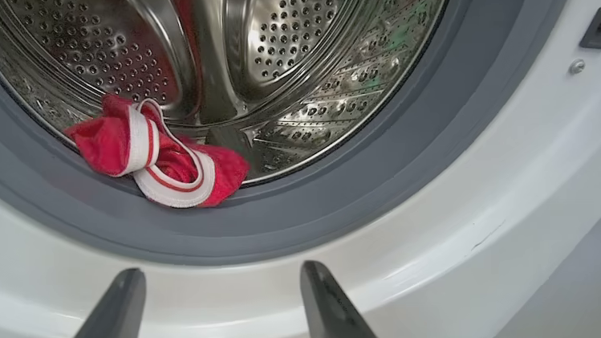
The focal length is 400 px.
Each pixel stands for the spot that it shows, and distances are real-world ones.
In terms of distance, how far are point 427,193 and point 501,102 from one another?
2.83 inches

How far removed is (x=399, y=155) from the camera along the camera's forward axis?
274 millimetres

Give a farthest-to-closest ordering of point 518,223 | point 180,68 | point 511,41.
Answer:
1. point 180,68
2. point 518,223
3. point 511,41

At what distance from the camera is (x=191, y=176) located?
26.9 cm

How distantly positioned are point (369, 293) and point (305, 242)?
88 millimetres

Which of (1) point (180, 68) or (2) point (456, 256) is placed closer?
(2) point (456, 256)

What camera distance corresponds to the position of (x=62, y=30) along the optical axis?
1.369 feet

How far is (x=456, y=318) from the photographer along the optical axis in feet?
1.264

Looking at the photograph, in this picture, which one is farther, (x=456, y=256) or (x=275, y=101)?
(x=275, y=101)

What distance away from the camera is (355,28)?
0.527 metres

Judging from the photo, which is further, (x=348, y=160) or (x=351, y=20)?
(x=351, y=20)

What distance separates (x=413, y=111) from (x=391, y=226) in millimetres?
82

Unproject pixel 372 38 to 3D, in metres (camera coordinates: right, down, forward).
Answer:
(0.084, -0.155, 0.509)

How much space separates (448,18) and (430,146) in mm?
79

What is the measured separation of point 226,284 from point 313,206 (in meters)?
0.085

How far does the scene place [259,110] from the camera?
0.550m

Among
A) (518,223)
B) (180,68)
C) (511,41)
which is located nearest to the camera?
(511,41)

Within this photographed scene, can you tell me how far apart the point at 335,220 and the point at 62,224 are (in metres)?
0.170

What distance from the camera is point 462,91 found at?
252 mm

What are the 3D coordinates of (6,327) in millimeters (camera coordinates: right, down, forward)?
(-180, 97, 208)

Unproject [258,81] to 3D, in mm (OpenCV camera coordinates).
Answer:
(-57, -117, 542)

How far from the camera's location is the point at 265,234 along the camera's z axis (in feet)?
0.854

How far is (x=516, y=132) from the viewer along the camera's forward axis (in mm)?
274
